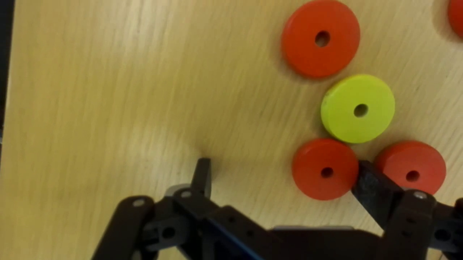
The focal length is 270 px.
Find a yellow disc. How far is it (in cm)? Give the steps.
Position in the image: (343, 115)
Edge pixels: (337, 82), (379, 135)
Span in the image = √((379 - 337)² + (135 - 82)²) = 68 px
Real span ≈ 3.7 cm
Depth = focal length × real span / span in the image = 270 × 3.7 / 68 = 14.7 cm
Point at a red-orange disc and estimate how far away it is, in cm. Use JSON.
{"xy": [313, 162], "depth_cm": 14.8}
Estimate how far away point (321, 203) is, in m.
0.168
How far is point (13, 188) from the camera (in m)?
0.168
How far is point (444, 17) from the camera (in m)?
0.132
